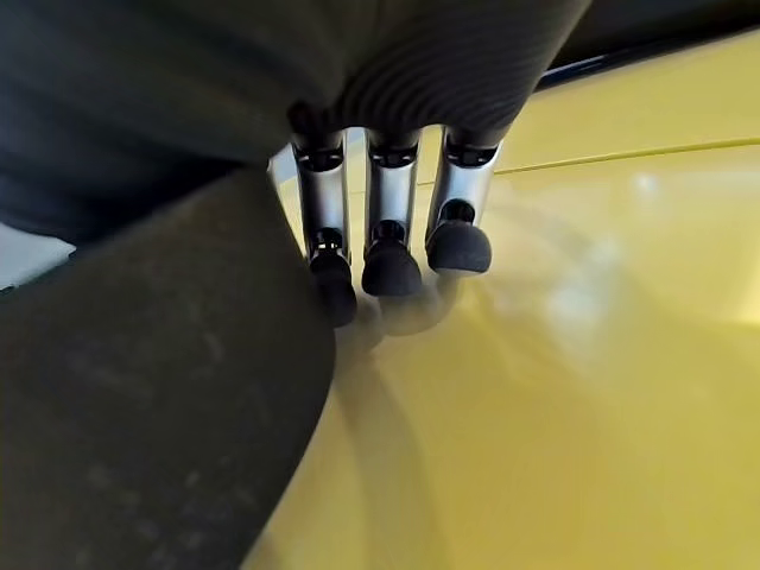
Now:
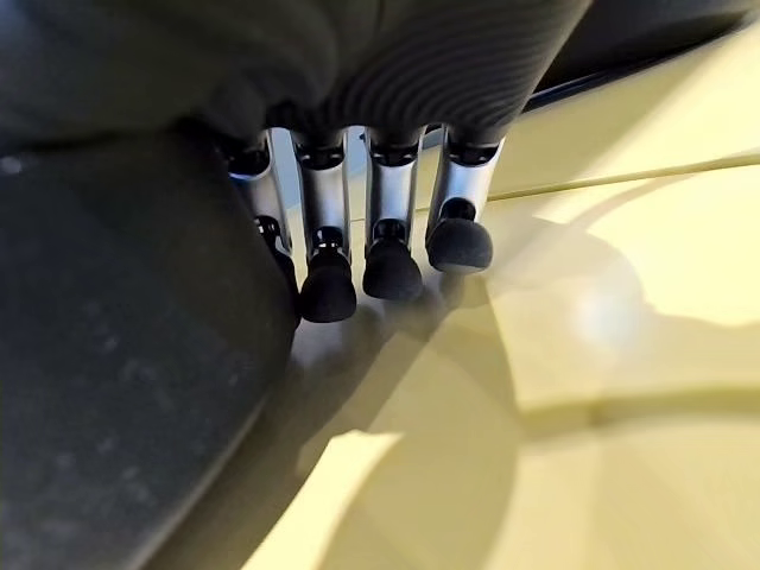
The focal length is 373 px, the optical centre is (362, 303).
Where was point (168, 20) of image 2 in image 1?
on the gripper
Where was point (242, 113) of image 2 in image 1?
on the gripper
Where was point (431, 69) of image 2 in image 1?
on the gripper
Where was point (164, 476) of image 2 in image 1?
on the gripper
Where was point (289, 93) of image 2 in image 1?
on the gripper
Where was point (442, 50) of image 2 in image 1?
on the gripper
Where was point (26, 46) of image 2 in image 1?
on the gripper
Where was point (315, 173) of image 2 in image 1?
on the gripper
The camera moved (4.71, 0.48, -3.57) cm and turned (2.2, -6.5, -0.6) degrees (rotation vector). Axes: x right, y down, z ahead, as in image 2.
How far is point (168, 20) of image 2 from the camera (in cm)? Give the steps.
Same point in image 1: it moves with the camera, so can't triangulate
Depth ≈ 4.0 cm
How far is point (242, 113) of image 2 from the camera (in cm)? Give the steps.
Same point in image 1: it moves with the camera, so can't triangulate
Depth ≈ 6.5 cm
